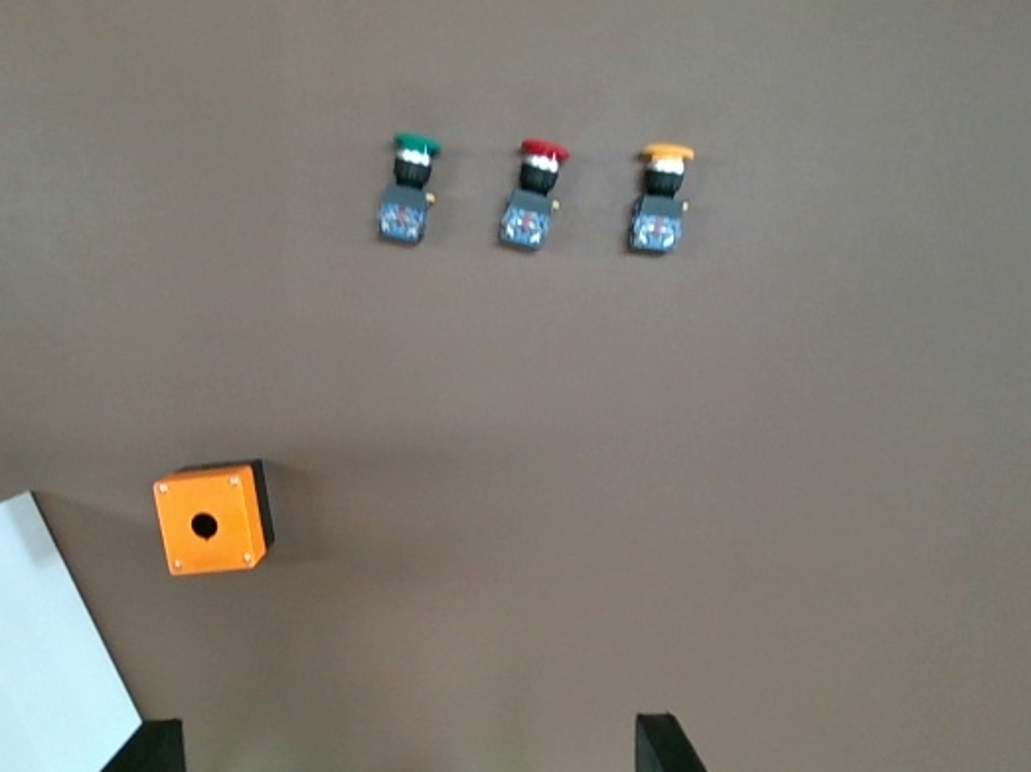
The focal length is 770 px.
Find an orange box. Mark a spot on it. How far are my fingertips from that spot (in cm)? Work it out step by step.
Where the fingertips would meet: at (410, 729), depth ≈ 16.4 cm
Orange box: at (212, 506), depth ≈ 60.6 cm
Forward = object depth − fingertip depth = 60.6 − 16.4 = 44.2 cm
Right of the fingertips ≈ -18.6 cm
Down from the fingertips ≈ -1.6 cm
Total distance = √(forward² + right² + down²) = √(44.2² + (-18.6)² + (-1.6)²) = 48.0 cm
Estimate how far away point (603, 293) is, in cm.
62.3
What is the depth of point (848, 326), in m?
0.622
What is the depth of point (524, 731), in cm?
70.5
